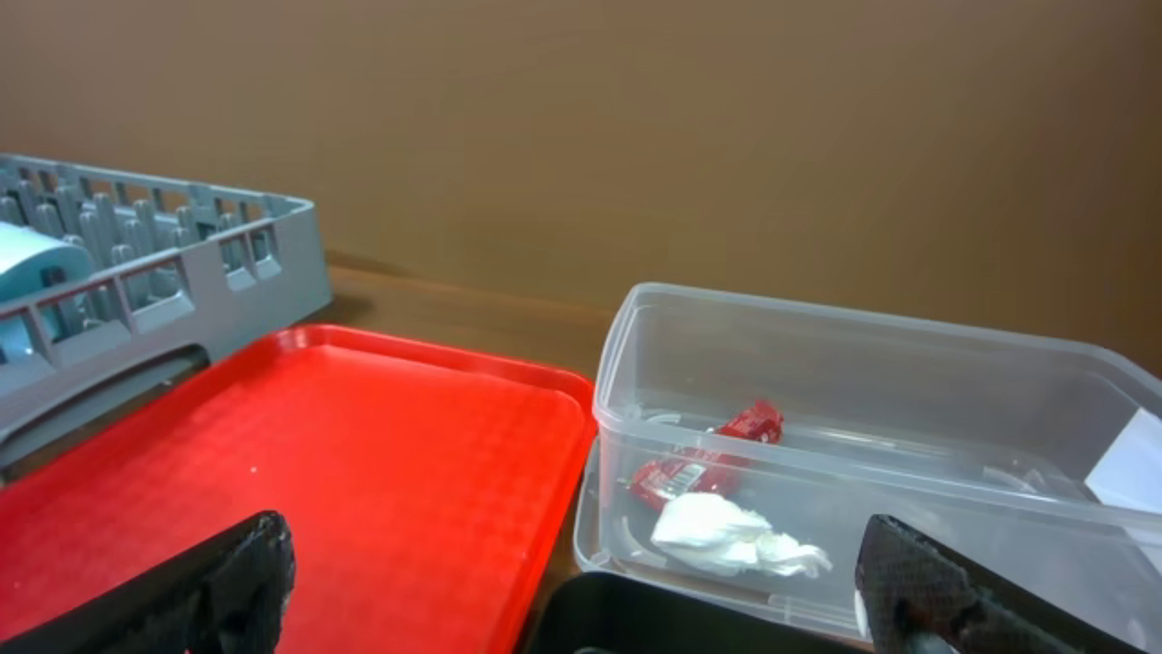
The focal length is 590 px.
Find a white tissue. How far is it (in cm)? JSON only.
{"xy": [712, 535], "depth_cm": 29.4}
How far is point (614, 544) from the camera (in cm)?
32.3
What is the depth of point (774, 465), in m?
0.259
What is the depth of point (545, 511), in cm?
35.4
